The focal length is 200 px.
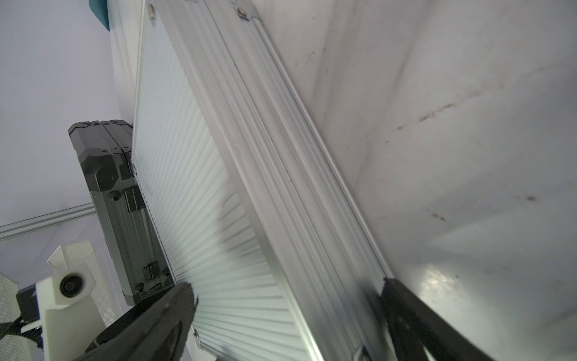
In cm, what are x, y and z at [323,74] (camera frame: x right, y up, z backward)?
(2.2, 5.5, -11.6)

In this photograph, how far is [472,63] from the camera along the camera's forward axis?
0.247 feet

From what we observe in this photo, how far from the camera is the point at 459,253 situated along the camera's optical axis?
92 millimetres

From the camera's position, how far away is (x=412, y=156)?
96 mm

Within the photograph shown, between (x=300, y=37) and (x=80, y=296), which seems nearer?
(x=300, y=37)

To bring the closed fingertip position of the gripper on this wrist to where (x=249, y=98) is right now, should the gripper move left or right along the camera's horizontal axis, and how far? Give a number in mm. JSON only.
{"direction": "left", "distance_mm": 19}

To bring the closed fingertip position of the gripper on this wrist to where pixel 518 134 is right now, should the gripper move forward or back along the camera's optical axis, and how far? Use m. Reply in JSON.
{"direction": "back", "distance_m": 0.023}

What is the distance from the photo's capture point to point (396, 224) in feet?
0.356

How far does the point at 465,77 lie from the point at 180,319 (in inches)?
5.89

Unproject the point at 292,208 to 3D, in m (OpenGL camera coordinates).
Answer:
(0.003, -0.014, -0.093)

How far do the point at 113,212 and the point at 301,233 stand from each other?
37.9 cm

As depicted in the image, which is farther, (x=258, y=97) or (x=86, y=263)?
(x=86, y=263)

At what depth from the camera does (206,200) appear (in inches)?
5.03

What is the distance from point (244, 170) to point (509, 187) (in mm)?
103

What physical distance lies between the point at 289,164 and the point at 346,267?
0.054 m

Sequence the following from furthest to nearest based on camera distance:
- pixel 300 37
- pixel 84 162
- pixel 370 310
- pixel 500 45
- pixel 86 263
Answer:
pixel 86 263, pixel 84 162, pixel 300 37, pixel 370 310, pixel 500 45

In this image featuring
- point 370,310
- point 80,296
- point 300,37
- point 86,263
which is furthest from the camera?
point 86,263

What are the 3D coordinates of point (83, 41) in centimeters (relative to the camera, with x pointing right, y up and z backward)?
(-41.4, 25.9, -41.4)

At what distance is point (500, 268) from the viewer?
84 mm

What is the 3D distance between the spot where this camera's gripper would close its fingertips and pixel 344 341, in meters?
0.029

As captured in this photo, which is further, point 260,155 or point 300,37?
point 300,37

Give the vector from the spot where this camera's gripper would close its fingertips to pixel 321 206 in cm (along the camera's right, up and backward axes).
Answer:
(1.8, 3.7, -0.8)

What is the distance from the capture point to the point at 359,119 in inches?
4.28

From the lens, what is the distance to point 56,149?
547 millimetres

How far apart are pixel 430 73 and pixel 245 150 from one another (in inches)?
3.31

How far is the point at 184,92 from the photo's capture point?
0.363 feet
